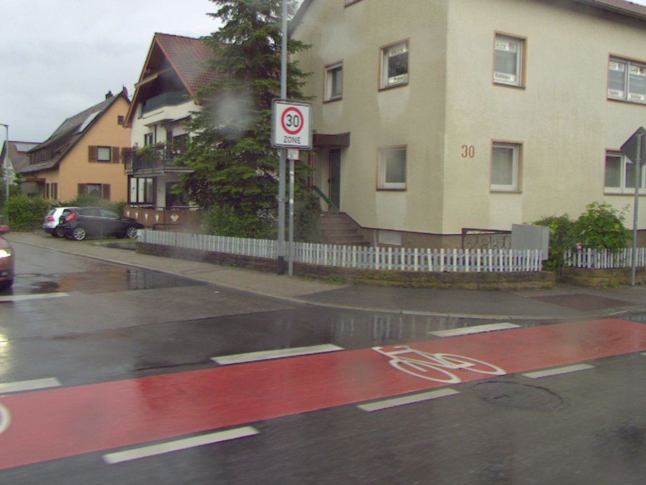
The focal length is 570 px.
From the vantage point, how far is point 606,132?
1901 centimetres

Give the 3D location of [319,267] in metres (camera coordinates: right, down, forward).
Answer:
(-0.10, 0.46, 11.05)

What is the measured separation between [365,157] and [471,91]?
11.5ft

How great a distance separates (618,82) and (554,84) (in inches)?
139

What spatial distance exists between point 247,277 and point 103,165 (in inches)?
1269

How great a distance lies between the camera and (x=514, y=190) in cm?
1672

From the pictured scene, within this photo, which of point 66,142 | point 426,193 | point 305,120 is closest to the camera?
point 305,120

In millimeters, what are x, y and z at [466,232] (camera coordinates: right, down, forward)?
(3755, -266, 15860)

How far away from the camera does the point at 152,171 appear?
30824mm

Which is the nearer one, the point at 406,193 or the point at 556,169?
the point at 406,193

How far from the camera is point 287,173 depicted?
16865 millimetres

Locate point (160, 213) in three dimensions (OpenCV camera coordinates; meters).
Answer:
(-7.40, -1.26, 25.15)

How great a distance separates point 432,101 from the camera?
15.1 meters

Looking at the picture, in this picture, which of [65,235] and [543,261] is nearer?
[543,261]

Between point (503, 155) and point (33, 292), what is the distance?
13097mm

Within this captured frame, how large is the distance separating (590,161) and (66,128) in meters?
36.0

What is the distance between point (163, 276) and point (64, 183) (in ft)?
84.3

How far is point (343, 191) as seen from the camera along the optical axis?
722 inches

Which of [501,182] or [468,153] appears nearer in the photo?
[468,153]

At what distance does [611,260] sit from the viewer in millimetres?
12642

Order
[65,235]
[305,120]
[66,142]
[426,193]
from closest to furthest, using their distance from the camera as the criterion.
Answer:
[305,120], [426,193], [65,235], [66,142]

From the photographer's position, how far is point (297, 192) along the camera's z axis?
17154mm

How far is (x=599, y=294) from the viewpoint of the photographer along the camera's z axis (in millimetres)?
10235
